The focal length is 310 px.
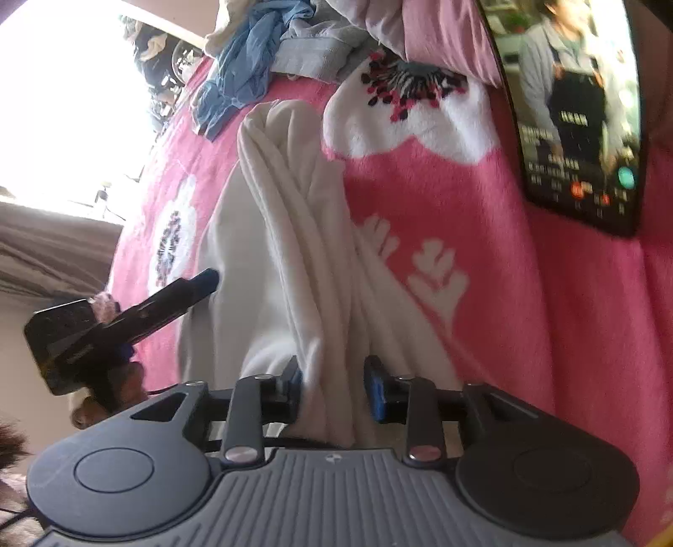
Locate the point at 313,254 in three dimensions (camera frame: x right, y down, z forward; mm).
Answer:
(-10, -14, 134)

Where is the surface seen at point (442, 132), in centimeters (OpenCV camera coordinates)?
(7.4, -10.8, 19.0)

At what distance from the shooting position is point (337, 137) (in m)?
0.248

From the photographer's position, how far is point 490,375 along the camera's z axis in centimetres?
14.5

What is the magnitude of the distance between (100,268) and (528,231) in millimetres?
2091

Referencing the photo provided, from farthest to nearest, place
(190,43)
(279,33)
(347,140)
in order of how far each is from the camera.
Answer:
1. (190,43)
2. (279,33)
3. (347,140)

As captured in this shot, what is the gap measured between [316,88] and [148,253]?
20.35 inches

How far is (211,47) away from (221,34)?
3.2 cm

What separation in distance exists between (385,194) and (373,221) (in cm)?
2.2

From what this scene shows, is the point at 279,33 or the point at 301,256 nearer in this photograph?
the point at 301,256

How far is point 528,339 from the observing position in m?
0.133

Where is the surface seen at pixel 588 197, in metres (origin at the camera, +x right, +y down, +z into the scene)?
(0.124, -0.043, 0.111)

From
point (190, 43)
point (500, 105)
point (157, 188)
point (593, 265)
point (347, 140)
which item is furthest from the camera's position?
point (190, 43)

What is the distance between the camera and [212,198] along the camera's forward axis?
39.9cm

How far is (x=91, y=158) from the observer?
2.005m

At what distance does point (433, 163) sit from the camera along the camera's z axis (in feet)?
0.632

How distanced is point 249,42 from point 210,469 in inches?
18.90

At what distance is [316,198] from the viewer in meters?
0.151

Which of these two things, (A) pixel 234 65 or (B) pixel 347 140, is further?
(A) pixel 234 65

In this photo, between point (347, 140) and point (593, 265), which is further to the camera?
point (347, 140)

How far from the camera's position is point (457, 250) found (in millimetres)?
173

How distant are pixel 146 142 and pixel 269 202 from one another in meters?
3.133

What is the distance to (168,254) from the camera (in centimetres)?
49.0
